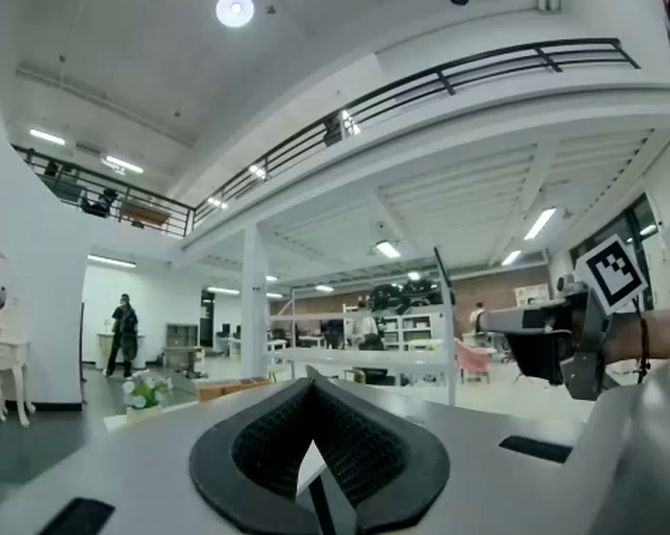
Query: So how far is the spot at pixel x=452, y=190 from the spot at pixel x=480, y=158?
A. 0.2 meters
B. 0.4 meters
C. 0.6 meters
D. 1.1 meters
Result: C.
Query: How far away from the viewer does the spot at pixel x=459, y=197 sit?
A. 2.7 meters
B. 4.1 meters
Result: A.
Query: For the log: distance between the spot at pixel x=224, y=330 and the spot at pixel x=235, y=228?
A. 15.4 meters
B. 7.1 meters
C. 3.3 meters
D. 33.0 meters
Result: C.
